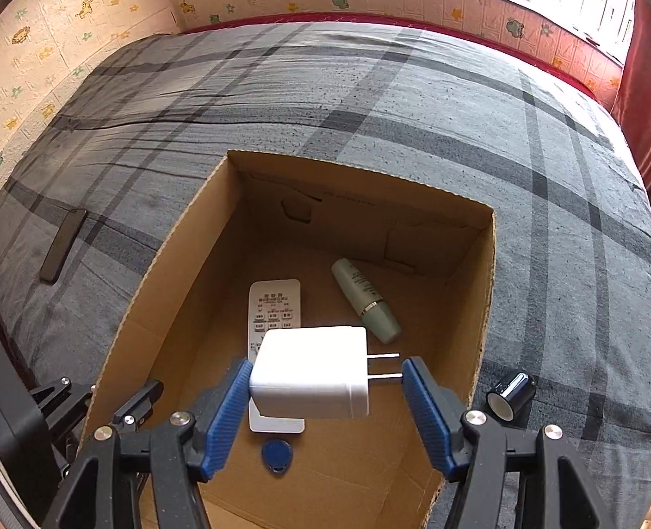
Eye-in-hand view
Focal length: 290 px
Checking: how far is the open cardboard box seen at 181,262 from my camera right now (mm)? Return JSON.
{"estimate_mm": 193}

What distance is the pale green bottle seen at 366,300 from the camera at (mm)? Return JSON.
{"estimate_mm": 240}

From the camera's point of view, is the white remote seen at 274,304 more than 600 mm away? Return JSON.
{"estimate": false}

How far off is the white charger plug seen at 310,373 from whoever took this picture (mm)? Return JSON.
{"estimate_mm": 105}

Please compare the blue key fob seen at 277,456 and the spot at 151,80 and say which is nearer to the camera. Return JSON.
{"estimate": "blue key fob seen at 277,456"}

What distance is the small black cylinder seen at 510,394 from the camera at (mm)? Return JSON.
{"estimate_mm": 182}

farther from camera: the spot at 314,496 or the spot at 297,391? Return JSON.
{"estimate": "spot at 314,496"}

